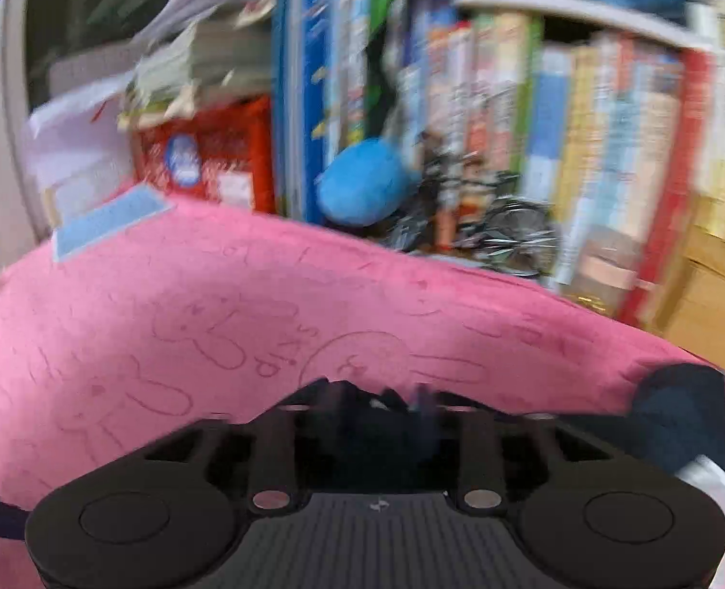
what is distance between point x=111, y=388 and point x=303, y=38
(in m) A rough figure will do. Answer: Looks like 0.32 m.
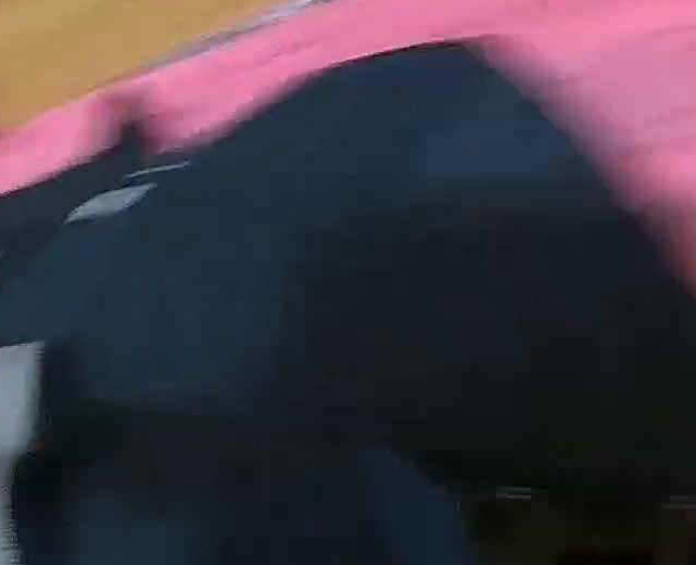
what is distance between point x=57, y=91 and point x=624, y=9
(in m) A rough figure will do. Answer: Looks like 0.28 m.
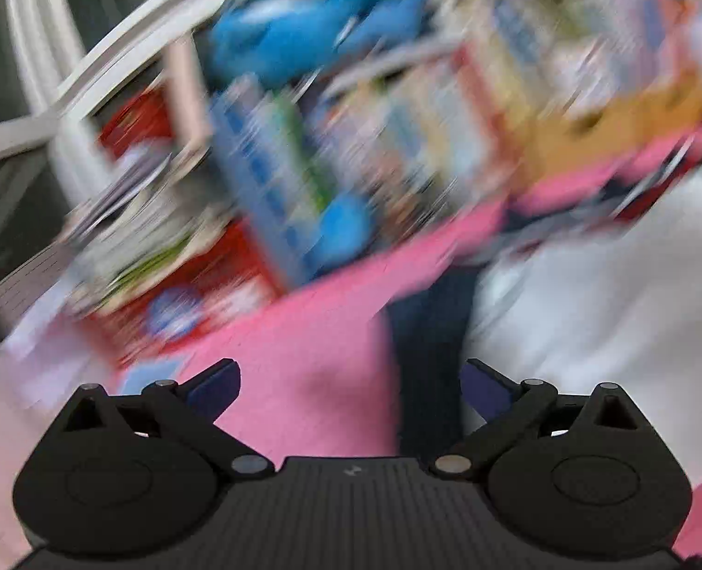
what is distance between point x=446, y=78 and point x=371, y=390
(in m) A rough figure will do. Answer: Looks like 0.40 m.
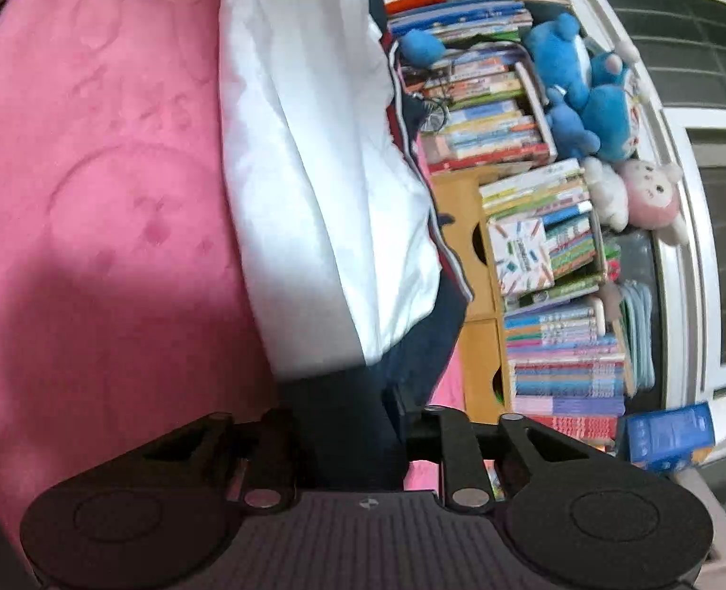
what is distance between point x=538, y=192 and point x=458, y=493
(in m) A rough figure will do. Answer: Looks like 0.64 m.
